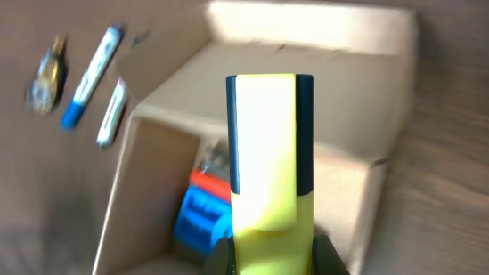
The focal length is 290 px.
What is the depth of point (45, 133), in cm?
38.1
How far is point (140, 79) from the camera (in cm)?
23.0
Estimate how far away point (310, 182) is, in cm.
7.7
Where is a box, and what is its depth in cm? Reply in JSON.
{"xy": [345, 43], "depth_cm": 26.8}
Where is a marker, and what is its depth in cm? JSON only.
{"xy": [115, 33], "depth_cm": 35.5}
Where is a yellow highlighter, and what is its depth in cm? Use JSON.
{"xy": [269, 97], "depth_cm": 7.0}
